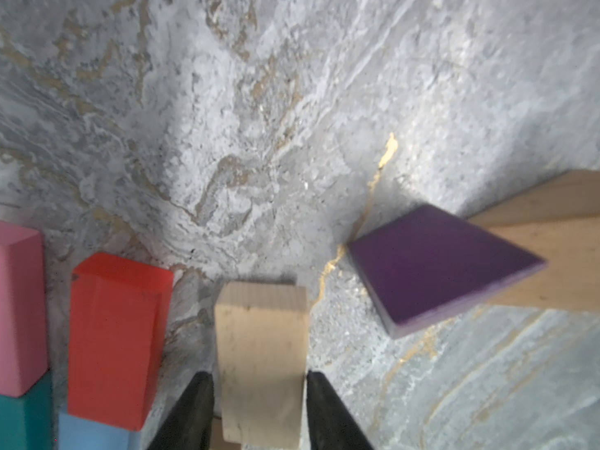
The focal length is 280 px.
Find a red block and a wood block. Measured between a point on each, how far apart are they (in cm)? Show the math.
Red block: at (120, 298), depth ≈ 8.8 cm
Wood block: at (262, 322), depth ≈ 8.2 cm
Gap across the image ≈ 4.6 cm
Depth gap = 8.8 − 8.2 = 0.6 cm
Total distance = √(gap across the image² + depth gap²) = √(4.6² + 0.6²) = 4.6 cm
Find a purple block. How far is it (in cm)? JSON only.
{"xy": [432, 263], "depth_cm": 6.6}
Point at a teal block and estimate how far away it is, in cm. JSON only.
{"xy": [5, 424], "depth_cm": 10.9}
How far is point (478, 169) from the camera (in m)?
0.09
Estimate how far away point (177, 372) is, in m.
0.12
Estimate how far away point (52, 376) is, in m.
0.12
